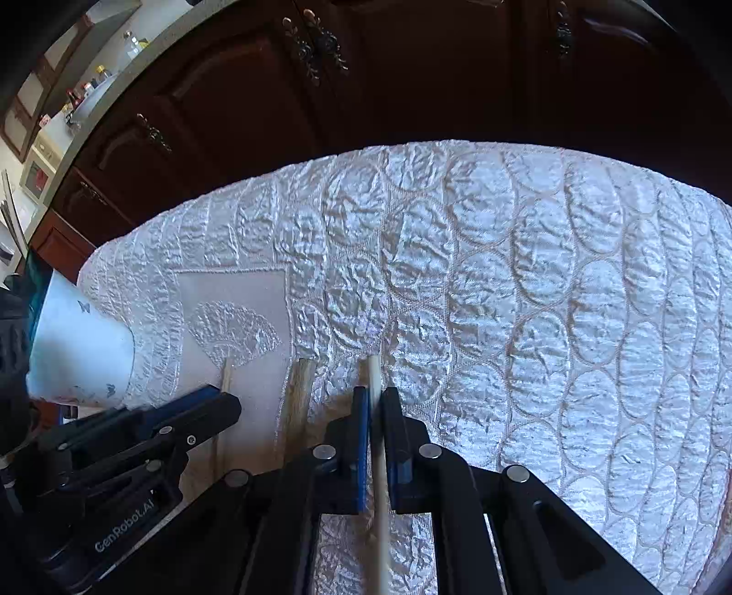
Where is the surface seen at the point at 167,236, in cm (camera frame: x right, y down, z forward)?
(-14.7, -6.5, 16.0)

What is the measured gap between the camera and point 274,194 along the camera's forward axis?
13.1 cm

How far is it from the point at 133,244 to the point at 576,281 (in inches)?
12.31

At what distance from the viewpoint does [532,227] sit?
9.8cm

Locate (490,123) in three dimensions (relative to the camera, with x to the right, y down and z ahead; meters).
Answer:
(0.231, -0.382, 0.397)

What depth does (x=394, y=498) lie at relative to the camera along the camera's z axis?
0.068m

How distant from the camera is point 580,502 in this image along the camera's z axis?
3.12 inches

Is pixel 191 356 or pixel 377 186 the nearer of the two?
pixel 377 186

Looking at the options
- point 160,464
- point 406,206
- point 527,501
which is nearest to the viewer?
point 527,501

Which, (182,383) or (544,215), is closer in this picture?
(544,215)

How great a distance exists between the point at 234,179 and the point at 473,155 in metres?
0.665

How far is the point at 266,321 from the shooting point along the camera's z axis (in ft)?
0.479

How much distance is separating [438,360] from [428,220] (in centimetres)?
6.0

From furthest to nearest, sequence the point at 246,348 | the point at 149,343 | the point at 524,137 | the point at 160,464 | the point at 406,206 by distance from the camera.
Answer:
the point at 524,137, the point at 149,343, the point at 246,348, the point at 406,206, the point at 160,464

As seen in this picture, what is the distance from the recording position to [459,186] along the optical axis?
0.105 metres

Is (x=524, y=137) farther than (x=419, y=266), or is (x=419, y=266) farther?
(x=524, y=137)

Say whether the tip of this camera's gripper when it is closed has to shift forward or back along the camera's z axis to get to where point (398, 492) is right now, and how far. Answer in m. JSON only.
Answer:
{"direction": "back", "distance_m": 0.061}

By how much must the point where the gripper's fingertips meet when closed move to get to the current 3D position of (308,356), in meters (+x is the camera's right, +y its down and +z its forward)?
(-0.031, -0.021, 0.009)

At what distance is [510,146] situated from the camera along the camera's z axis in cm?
10.0

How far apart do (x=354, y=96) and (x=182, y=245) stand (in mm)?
433

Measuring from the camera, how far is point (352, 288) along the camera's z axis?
0.127 metres

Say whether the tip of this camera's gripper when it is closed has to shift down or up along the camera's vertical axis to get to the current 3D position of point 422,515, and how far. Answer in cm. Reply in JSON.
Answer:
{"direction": "down", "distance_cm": 4.6}

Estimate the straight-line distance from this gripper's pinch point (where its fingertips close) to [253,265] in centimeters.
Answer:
9.5

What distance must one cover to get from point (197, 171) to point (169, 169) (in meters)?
0.089

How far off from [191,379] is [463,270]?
174 millimetres

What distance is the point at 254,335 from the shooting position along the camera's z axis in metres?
0.149

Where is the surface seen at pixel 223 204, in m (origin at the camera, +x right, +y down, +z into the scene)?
(-0.088, -0.073, 0.143)
